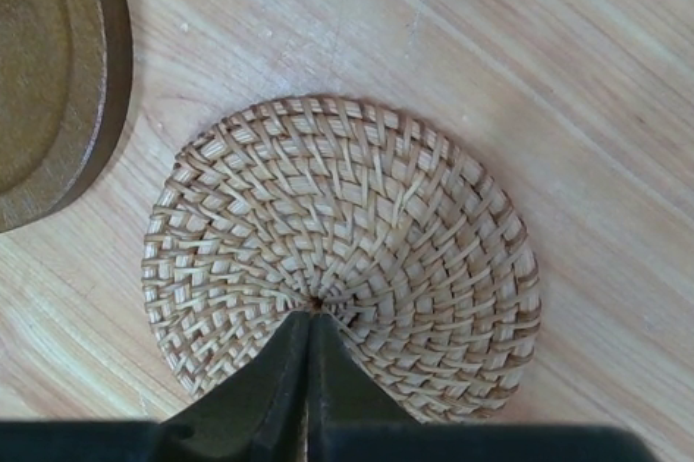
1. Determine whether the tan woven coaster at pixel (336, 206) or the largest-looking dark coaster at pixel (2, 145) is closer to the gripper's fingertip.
tan woven coaster
